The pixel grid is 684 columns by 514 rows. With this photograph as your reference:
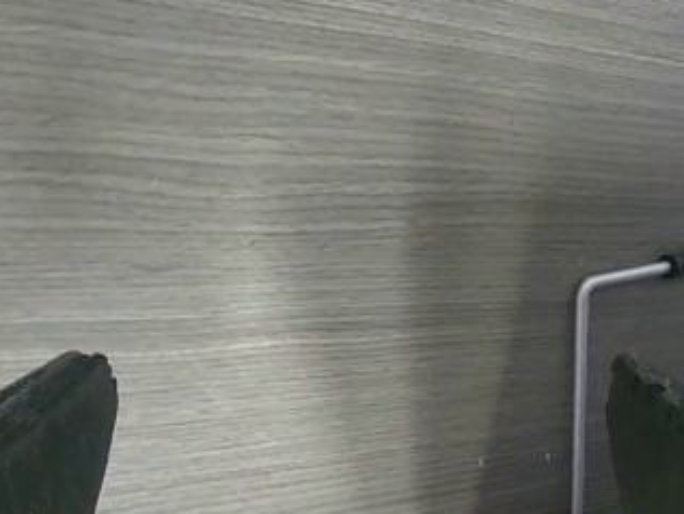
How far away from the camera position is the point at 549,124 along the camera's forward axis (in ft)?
1.00

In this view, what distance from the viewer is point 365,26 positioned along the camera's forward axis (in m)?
0.26

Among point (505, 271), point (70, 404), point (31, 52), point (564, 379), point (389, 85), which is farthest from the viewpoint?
point (564, 379)

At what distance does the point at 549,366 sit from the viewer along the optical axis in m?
0.32

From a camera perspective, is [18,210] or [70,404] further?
[18,210]

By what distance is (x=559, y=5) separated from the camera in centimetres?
29.8

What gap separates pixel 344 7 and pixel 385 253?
7.8cm

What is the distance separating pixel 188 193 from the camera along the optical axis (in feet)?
0.80

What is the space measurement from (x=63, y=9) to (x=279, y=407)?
13.1cm

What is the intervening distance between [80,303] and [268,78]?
0.08 metres

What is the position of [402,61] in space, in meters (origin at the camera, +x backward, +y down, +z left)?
(-0.269, -0.062, -0.019)

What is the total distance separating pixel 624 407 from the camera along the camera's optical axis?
0.14 metres

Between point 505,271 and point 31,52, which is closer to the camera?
point 31,52

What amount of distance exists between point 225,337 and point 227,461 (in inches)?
1.55

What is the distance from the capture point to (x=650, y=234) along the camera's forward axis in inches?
13.38

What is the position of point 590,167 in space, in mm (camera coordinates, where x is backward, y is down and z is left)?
(-317, -34, -94)

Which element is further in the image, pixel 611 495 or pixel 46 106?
pixel 611 495

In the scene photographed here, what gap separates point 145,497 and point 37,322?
2.46 inches

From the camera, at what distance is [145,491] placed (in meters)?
0.25

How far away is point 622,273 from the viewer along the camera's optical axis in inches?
13.13

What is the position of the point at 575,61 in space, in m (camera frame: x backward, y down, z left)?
(-0.305, -0.071, -0.085)

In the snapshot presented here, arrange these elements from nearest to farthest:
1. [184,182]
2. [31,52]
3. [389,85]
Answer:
[31,52], [184,182], [389,85]

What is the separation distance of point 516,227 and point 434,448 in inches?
3.32
